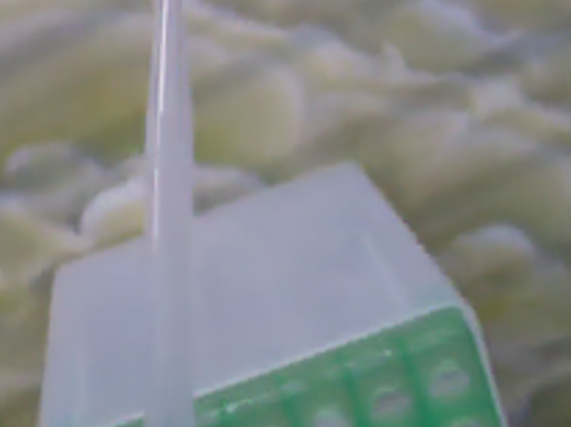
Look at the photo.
Going straight from the surface at column 348, row 174 to the surface at column 404, row 125 covers 2.7 cm.
A straight line from the surface at column 542, row 28 to the surface at column 564, row 114 would be 3.4 cm long.
From the camera's viewpoint, the farther of the surface at column 376, row 337 and the surface at column 64, row 59 is the surface at column 64, row 59.
From where the picture was taken, the surface at column 315, row 26 is about 43.1 cm away.
The z-distance from the camera to the surface at column 564, row 114 is 45.9 cm.
In camera coordinates, the surface at column 404, row 125 has a depth of 45.1 cm.
The distance from the camera to the surface at column 348, row 174 is 44.7 cm.
